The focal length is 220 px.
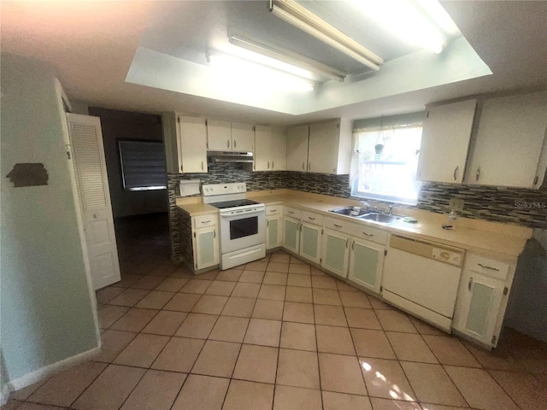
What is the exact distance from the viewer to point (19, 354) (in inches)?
57.8

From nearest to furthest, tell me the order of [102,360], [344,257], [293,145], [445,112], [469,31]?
[469,31]
[102,360]
[445,112]
[344,257]
[293,145]

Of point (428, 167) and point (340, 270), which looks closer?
point (428, 167)

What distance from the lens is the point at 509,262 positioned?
1618 mm

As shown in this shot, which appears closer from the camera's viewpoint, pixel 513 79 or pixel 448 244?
pixel 513 79

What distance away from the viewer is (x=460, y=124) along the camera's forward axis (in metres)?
1.98

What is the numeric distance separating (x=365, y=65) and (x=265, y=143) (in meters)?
2.00

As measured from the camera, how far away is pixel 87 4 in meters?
0.85

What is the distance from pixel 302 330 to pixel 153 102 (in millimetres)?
2707

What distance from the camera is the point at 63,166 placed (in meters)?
1.46

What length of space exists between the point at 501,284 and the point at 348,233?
1.31 meters

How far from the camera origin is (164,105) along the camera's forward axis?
2439 millimetres

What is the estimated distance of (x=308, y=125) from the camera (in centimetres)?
343

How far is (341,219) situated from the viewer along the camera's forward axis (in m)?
2.70

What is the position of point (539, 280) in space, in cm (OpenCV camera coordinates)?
(230, 65, 190)

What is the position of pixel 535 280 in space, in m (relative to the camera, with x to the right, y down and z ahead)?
(2.29, 0.66, 1.92)

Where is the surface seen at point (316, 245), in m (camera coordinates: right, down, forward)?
(0.60, 0.57, 3.06)

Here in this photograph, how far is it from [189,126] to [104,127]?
126 inches

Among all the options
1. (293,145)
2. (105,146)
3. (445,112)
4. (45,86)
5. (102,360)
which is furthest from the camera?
(105,146)

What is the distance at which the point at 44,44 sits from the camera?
1.13m

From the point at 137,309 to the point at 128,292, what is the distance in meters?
0.39

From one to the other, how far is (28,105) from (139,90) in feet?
2.49

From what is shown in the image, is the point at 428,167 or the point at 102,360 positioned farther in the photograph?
the point at 428,167
